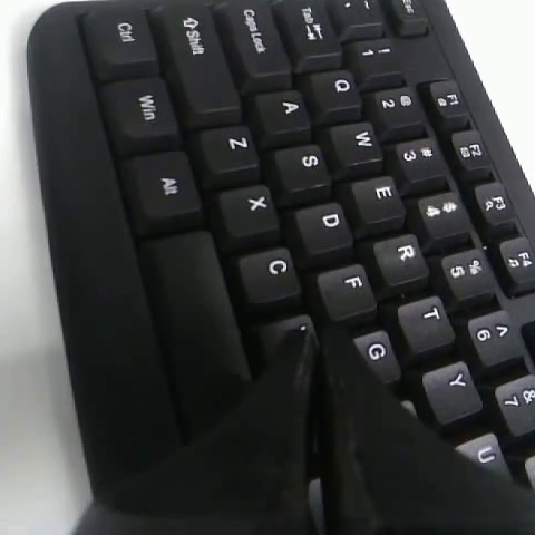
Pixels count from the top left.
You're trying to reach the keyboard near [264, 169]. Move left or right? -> Left.
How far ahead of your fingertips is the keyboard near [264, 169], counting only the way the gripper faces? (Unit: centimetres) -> About 5.5 cm.
